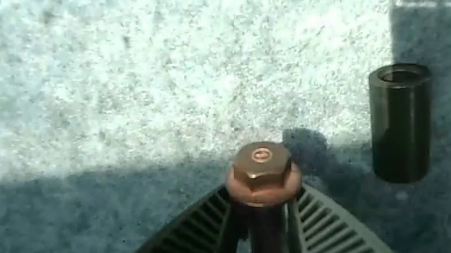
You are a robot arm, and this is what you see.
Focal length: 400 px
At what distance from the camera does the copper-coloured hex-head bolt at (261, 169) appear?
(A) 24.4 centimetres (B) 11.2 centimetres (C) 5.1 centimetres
(B) 11.2 centimetres
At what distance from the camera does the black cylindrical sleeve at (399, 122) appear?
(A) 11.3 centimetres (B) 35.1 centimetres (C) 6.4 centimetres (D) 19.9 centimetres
(A) 11.3 centimetres
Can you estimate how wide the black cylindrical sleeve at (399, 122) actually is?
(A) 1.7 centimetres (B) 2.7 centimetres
(A) 1.7 centimetres
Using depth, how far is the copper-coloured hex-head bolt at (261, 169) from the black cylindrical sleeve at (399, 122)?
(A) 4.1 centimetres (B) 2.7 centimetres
(A) 4.1 centimetres
